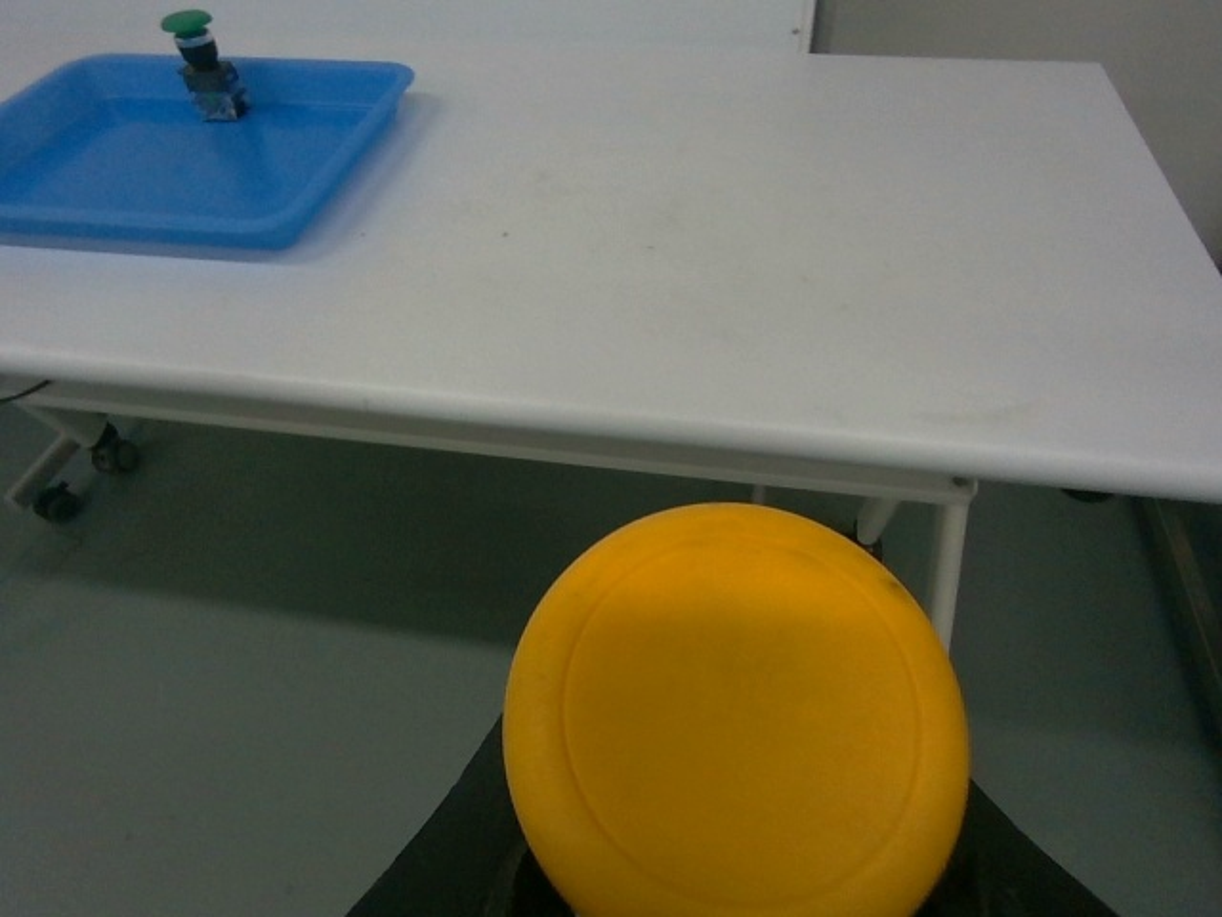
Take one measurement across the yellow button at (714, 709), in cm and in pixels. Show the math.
Real size ~ 4.0 cm
Edges: (505, 709), (965, 709)
Apparent size = 965 - 505 = 460 px
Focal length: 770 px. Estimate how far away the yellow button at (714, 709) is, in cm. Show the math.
Depth = focal length * real size / apparent size = 770 * 4.0 / 460 = 6.7 cm
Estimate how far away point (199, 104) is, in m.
0.632
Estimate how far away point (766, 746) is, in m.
0.064
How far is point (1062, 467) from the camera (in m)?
0.384
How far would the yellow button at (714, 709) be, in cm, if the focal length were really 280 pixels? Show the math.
Depth = focal length * real size / apparent size = 280 * 4.0 / 460 = 2.4 cm
